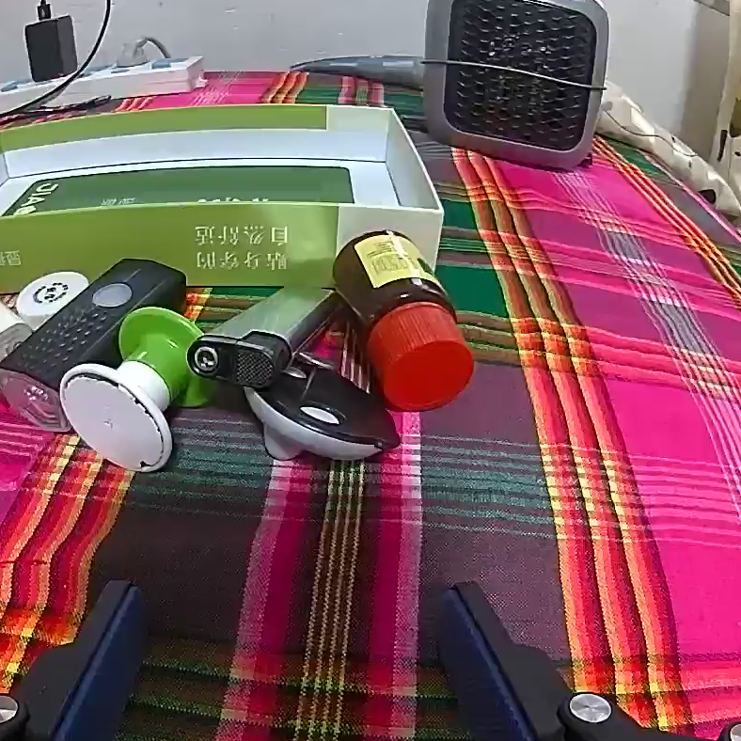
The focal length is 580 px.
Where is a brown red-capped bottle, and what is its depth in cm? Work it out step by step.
Location: (410, 315)
Endpoints: (365, 336), (448, 299)
Span in the image = √((448 − 365)² + (336 − 299)²) = 91 px
Actual span ≈ 2.6 cm
Distance = focal length × actual span ÷ span in the image = 580 × 2.6 ÷ 91 = 16.6 cm
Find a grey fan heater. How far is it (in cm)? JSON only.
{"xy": [518, 61], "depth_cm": 27.4}
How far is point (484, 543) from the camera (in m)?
0.14
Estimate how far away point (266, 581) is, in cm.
12.9
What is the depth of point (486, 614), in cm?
9.7
